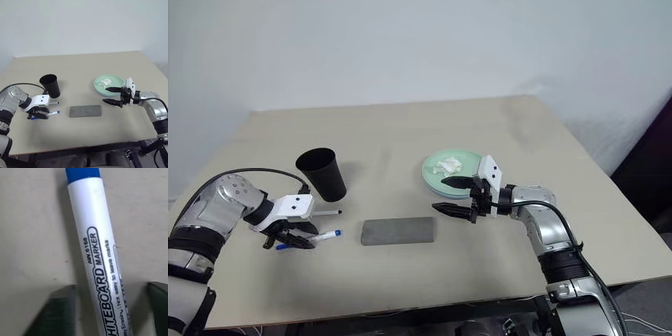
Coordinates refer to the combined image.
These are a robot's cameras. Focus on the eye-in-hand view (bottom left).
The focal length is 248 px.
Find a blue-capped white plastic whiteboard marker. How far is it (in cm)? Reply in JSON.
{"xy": [102, 288], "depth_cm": 10.3}
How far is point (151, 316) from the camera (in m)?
0.109
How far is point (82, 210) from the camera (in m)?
0.098
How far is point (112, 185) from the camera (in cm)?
10.6
